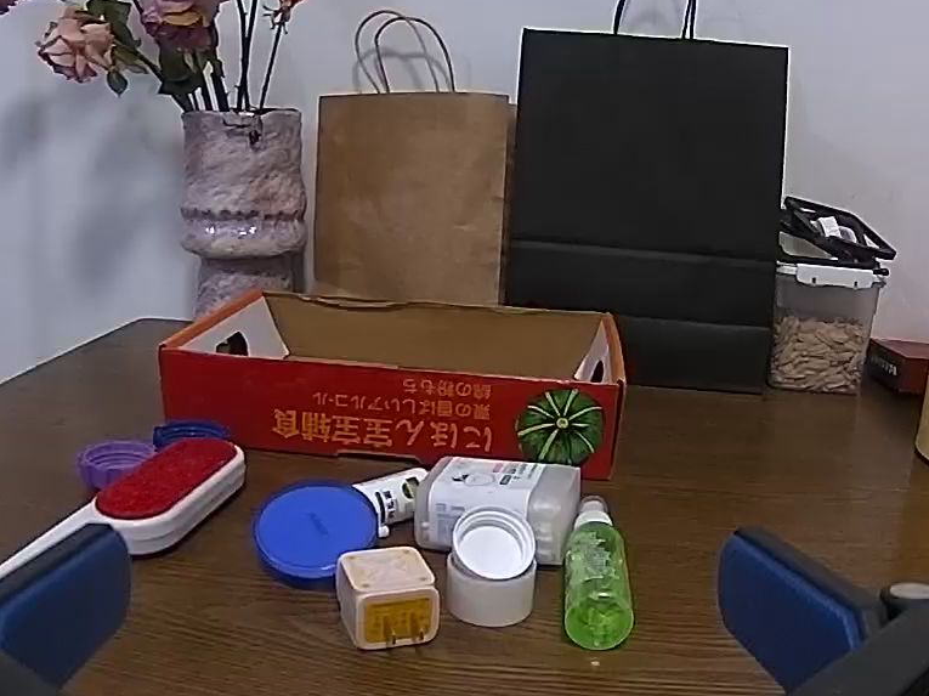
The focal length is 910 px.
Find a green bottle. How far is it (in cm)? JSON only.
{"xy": [596, 558], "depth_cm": 42.8}
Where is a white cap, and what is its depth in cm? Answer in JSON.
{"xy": [488, 575], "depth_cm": 41.7}
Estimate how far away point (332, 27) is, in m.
0.94
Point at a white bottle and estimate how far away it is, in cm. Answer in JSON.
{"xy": [543, 492], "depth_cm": 47.8}
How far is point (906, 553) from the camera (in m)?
0.49
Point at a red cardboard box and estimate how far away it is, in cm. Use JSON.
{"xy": [421, 383], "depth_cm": 60.2}
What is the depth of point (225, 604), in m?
0.43
